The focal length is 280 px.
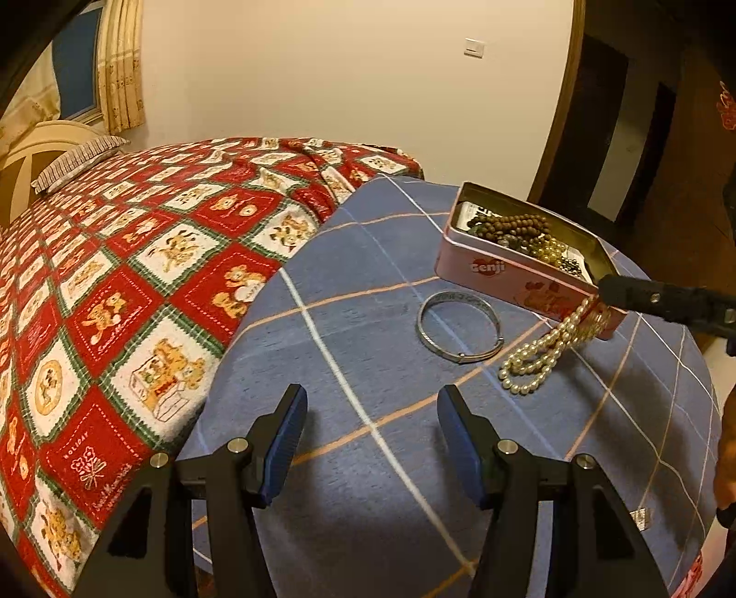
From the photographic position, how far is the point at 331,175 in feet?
1.215

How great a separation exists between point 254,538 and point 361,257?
216 mm

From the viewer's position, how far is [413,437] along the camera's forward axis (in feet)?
0.447

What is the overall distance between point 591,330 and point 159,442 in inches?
11.44

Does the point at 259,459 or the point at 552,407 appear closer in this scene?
the point at 259,459

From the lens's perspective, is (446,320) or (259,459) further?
(446,320)

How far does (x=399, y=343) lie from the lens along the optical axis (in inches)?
7.10

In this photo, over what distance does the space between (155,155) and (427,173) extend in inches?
49.68

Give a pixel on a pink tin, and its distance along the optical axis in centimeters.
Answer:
(506, 272), 21.2 centimeters

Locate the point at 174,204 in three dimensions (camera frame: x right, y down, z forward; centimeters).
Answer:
(-26.5, -15.2, 29.1)

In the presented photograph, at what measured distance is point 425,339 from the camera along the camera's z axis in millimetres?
184

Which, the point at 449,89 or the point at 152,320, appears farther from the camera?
the point at 449,89

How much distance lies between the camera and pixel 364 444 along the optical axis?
5.07 inches

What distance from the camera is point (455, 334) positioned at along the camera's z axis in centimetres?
19.7

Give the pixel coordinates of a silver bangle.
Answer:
[458, 327]

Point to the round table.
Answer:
(368, 483)

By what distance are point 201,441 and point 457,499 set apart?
0.448 feet

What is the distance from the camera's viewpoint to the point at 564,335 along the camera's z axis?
0.516 ft

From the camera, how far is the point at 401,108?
44.33 inches

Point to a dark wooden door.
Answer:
(593, 111)

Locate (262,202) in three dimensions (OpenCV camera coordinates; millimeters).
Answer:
(-128, -136, 298)

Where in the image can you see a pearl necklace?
(538, 359)

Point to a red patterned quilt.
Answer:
[114,276]
